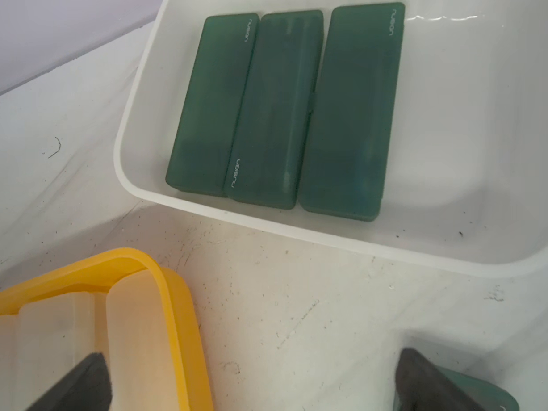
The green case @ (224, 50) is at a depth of 33.5 centimetres.
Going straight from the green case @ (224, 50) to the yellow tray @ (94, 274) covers 25.4 centimetres.
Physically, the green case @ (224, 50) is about 19.6 centimetres in length.
